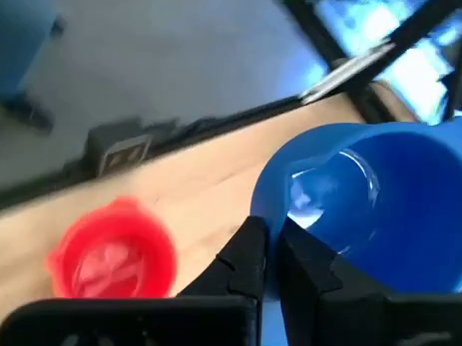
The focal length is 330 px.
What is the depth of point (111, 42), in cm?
38.1
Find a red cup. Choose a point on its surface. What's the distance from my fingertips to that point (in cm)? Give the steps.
Where the fingertips would meet: at (267, 229), depth: about 10.9 cm
Red cup: at (111, 258), depth: about 26.7 cm
Forward = object depth - fingertip depth = 26.7 - 10.9 = 15.8 cm
Right of the fingertips: about -11.3 cm
Down from the fingertips: about 5.1 cm
Distance = sqrt(forward^2 + right^2 + down^2) = sqrt(15.8^2 + (-11.3)^2 + 5.1^2) = 20.1 cm
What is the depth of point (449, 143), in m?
0.114
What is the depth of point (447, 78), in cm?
47.1
